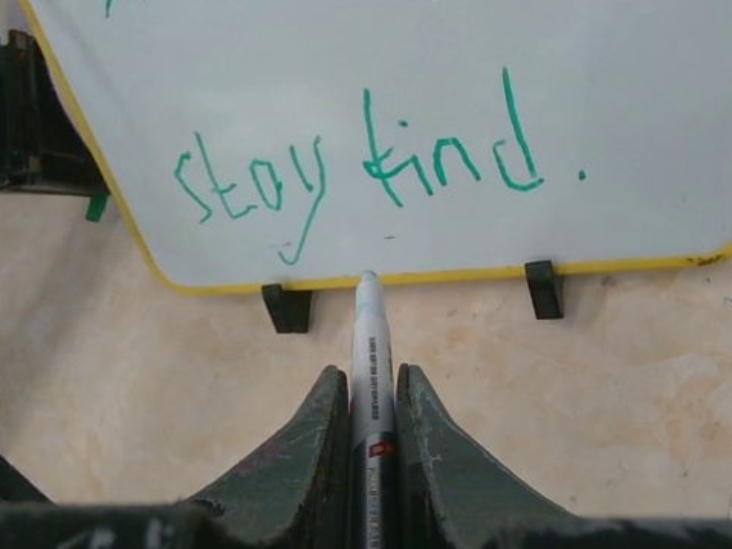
### Which of the whiteboard at x=602, y=54 or the white marker at x=367, y=360 is the shorter distance from the camera? Tell me briefly.
The white marker is the nearer one.

### What's the camera's distance to the surface at x=495, y=370, in inches? No need to be exact. Tell me briefly.
14 inches, roughly.

### How far away from the viewer does the surface at x=391, y=162 sit, in inches? No need to be exact. Tell me briefly.
Maybe 13 inches.

### What's the depth to the surface at x=194, y=5, in inches? No need to be exact. Tell me briefly.
I'd say 13 inches.

### Hey, which is nearer the camera, the surface at x=691, y=210 or the surface at x=152, y=6? Tell me briefly.
The surface at x=691, y=210, it seems.

